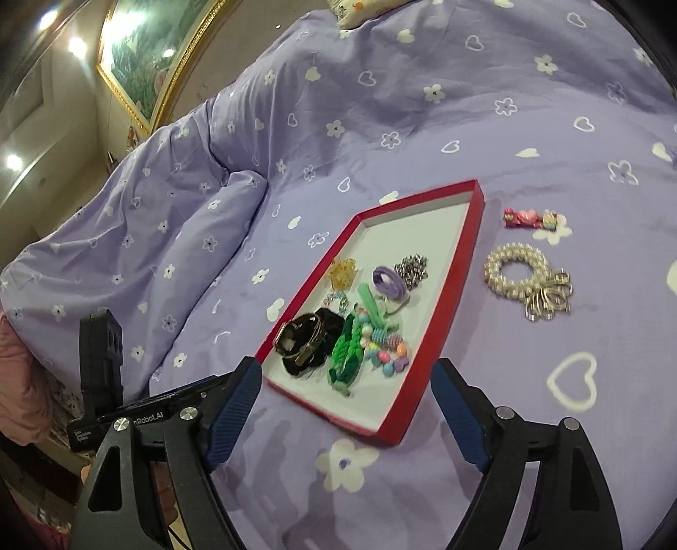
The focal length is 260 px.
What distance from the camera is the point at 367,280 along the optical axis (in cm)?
31.2

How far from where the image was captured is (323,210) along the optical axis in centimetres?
52.6

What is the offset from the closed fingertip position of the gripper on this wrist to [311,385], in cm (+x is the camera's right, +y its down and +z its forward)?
(-3.3, 5.7, 11.3)

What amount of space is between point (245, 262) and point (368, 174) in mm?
359

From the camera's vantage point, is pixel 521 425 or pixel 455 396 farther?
pixel 455 396

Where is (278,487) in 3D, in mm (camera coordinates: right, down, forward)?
(-48, 145, 147)

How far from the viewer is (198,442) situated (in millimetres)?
63

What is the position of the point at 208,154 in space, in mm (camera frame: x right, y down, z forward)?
(-507, -509, 785)

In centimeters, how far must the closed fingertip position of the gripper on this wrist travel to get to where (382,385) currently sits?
7.9

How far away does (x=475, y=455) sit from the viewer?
66 millimetres

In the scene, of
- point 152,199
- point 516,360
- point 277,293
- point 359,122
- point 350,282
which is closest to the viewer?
point 516,360

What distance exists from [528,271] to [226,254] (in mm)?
718

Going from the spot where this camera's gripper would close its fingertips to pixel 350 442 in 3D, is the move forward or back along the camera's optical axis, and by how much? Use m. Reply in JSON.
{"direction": "forward", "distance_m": 0.026}

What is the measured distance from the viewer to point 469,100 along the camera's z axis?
34.7 cm

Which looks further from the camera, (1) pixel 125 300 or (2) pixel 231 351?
(1) pixel 125 300

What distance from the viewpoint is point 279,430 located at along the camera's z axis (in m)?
0.192

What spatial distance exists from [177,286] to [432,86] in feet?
2.491

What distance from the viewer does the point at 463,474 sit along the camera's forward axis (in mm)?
103

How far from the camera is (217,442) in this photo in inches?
2.69

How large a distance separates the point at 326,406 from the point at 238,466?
0.327ft

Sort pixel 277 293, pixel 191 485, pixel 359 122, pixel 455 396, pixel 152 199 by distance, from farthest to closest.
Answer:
pixel 152 199, pixel 359 122, pixel 277 293, pixel 455 396, pixel 191 485

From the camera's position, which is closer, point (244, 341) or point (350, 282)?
point (350, 282)

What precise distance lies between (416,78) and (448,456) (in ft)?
1.896

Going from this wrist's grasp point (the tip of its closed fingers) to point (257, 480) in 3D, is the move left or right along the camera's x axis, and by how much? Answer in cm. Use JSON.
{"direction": "left", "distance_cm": 7.0}

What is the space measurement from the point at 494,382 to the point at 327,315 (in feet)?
0.580

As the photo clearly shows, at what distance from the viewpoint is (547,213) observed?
0.619 feet

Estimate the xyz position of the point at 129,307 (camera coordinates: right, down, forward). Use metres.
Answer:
(-0.629, 0.051, 0.572)
